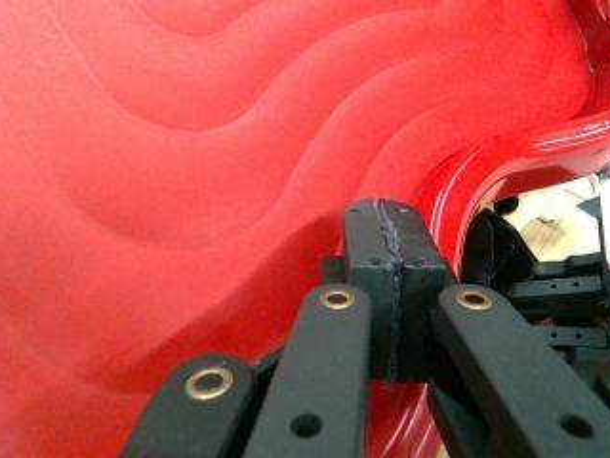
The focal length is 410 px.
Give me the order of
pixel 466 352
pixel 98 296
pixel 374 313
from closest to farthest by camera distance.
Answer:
pixel 466 352, pixel 374 313, pixel 98 296

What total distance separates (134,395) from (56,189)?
0.201 feet

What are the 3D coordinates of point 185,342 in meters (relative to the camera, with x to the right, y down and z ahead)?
(-0.035, 0.034, 0.126)

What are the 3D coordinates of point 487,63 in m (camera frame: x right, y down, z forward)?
(0.079, -0.072, 0.173)

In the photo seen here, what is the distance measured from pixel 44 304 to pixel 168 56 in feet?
0.261

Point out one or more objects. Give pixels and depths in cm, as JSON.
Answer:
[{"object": "glossy red wavy lid", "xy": [170, 191], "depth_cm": 12.8}]

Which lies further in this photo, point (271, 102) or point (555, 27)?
point (555, 27)

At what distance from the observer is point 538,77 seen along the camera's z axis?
178mm

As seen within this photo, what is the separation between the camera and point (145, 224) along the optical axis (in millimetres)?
126

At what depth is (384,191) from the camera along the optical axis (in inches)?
5.84

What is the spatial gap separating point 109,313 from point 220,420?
3.15 inches

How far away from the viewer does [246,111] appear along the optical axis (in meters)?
0.139

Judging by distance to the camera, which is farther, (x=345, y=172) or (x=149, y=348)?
(x=345, y=172)

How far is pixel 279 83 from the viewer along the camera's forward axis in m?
0.144

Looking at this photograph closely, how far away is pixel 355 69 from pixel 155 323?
0.112m

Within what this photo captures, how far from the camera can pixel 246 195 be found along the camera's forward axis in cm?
13.7

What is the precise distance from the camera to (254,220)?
13.7cm

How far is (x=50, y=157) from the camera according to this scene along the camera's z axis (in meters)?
0.119
